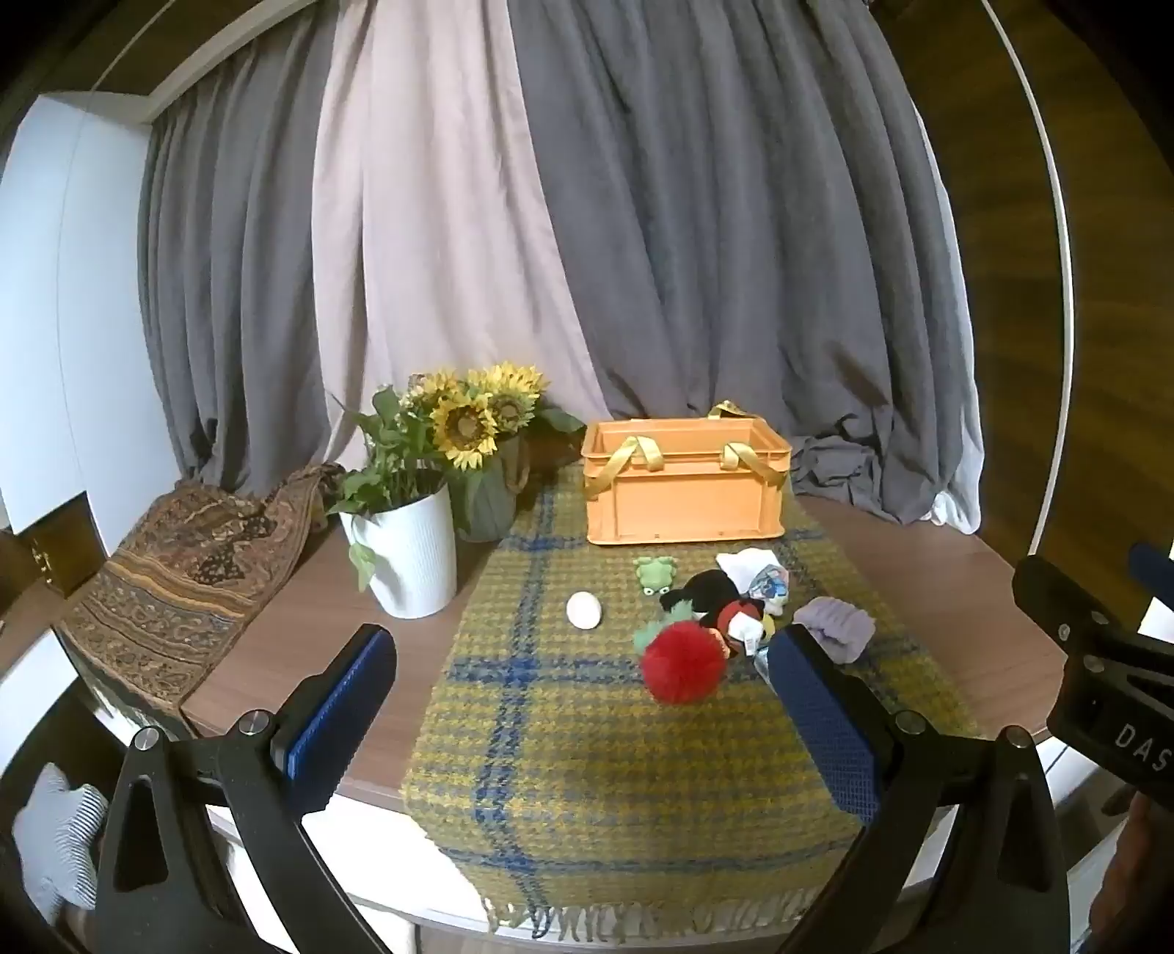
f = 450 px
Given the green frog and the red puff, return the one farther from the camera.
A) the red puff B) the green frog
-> B
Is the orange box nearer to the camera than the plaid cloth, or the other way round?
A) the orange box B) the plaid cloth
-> B
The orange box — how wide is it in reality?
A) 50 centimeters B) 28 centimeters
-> B
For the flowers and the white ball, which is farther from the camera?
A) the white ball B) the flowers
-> B
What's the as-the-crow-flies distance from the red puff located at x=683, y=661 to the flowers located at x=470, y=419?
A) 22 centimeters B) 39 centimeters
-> B
